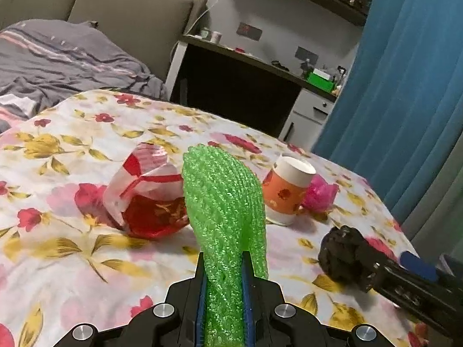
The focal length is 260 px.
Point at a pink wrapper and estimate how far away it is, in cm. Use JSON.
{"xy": [320, 196], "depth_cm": 37.5}
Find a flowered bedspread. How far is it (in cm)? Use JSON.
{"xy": [10, 253], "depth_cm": 16.0}
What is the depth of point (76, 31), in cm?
118.0
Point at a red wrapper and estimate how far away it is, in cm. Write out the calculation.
Pixel: (144, 196)
Edges: (124, 161), (170, 233)
Apparent size = √((170 - 124)² + (233 - 161)²) = 85 px
True size ≈ 7.7 cm
Distance from the camera = focal length · true size / apparent size = 260 · 7.7 / 85 = 23.6 cm
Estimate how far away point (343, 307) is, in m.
0.254
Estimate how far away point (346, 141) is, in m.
1.141
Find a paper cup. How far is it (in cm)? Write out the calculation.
Pixel: (286, 183)
Edges: (264, 180), (303, 198)
Apparent size = √((303 - 264)² + (198 - 180)²) = 43 px
True size ≈ 5.6 cm
Distance from the camera = focal length · true size / apparent size = 260 · 5.6 / 43 = 33.9 cm
